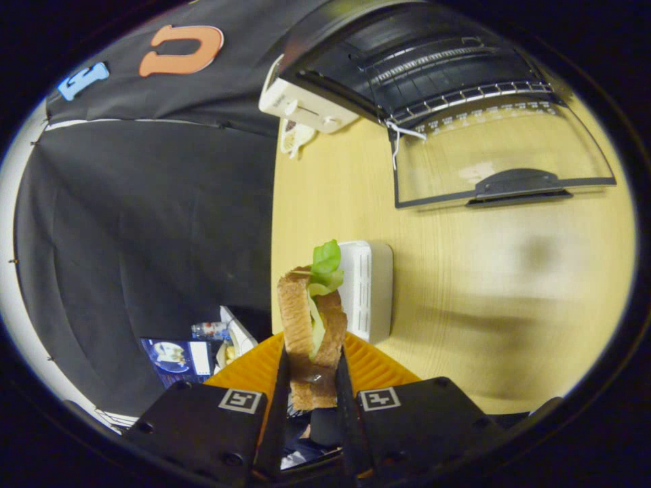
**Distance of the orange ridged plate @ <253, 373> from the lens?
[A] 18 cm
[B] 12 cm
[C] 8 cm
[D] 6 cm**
C

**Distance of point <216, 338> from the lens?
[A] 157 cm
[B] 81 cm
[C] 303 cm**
B

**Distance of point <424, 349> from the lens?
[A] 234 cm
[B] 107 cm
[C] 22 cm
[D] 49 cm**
C

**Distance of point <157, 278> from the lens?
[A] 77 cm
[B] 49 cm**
A

